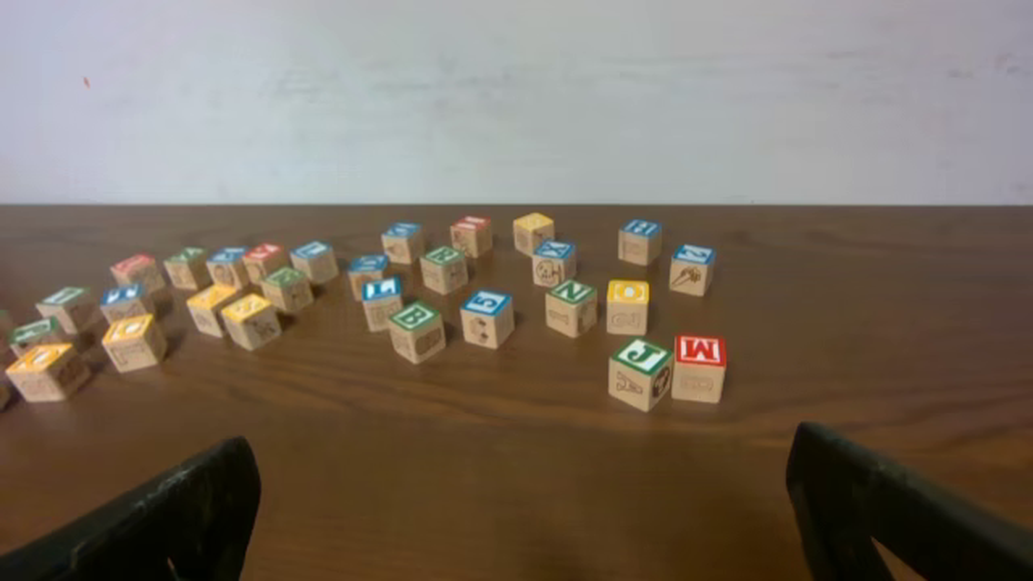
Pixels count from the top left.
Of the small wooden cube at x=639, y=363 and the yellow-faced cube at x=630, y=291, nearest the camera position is the small wooden cube.
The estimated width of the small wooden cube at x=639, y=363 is 4.1 cm.
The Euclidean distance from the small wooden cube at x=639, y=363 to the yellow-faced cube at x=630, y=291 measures 8.4 cm.
